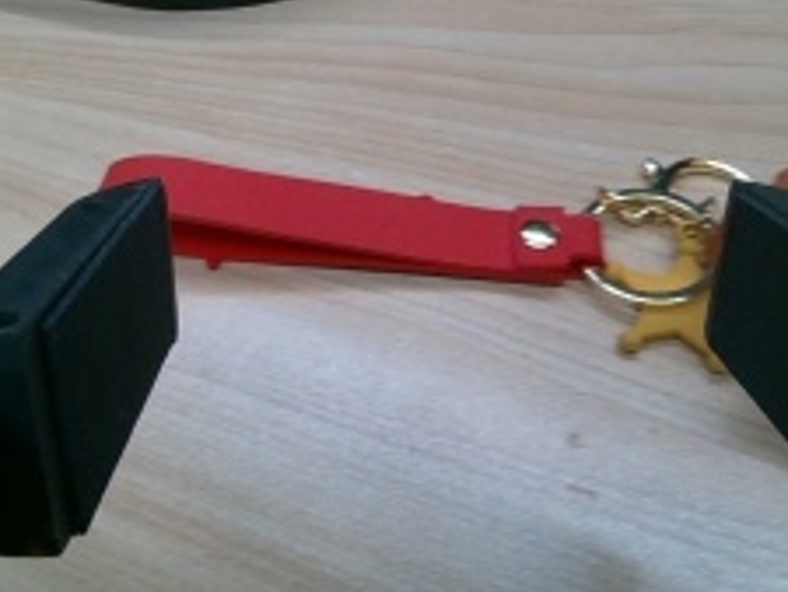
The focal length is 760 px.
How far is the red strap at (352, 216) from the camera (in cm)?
16.0
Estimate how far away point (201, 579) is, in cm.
11.7
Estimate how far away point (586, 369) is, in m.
0.14
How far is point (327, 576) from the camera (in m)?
0.12
